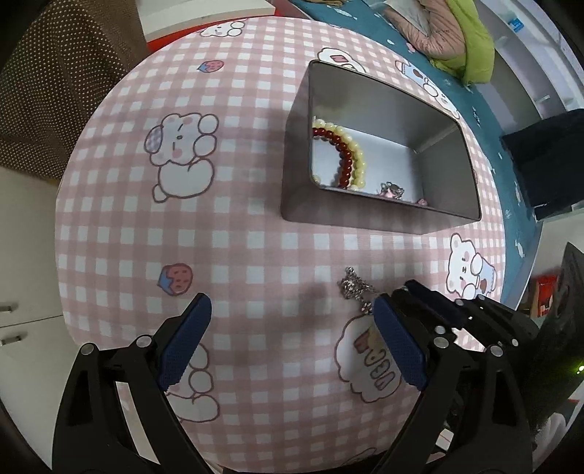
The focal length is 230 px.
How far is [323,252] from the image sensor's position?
0.534 feet

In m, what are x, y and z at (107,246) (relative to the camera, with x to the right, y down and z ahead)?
(-0.137, 0.009, 0.124)

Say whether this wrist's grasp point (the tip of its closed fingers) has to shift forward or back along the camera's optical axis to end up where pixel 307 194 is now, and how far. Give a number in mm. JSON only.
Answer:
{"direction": "back", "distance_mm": 24}

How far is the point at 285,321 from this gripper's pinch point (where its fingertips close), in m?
0.032

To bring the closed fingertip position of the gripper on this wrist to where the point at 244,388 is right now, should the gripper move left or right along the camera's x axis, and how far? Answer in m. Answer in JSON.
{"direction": "left", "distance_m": 0.035}

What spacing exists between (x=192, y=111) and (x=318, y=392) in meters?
0.252

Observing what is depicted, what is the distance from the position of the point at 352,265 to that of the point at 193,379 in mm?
147

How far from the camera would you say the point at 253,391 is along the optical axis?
0.134 meters

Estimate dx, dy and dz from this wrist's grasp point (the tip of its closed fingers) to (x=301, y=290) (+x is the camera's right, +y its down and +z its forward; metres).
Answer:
(0.006, 0.004, 0.024)

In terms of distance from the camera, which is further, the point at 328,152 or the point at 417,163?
the point at 417,163

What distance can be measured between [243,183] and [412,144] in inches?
6.79

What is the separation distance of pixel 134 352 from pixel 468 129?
0.455 m

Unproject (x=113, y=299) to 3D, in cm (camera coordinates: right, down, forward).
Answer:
(-13.0, 4.7, 12.0)

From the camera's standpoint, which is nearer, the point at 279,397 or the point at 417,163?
the point at 279,397

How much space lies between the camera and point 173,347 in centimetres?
6.9

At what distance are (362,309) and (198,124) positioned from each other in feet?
0.648

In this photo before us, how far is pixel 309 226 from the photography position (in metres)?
0.163

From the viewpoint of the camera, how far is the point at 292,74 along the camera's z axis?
7.25 inches

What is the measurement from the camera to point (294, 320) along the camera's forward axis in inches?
5.91

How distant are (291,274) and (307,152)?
0.087 m

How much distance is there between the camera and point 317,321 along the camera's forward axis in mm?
154

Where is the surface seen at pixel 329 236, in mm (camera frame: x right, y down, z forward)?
(28, 1, 166)

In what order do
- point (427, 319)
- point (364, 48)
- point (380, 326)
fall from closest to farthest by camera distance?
point (380, 326), point (427, 319), point (364, 48)

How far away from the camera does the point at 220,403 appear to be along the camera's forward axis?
126 mm

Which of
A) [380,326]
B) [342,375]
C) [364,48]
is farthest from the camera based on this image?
[364,48]

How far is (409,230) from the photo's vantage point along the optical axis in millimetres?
170

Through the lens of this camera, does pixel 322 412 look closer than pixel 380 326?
No
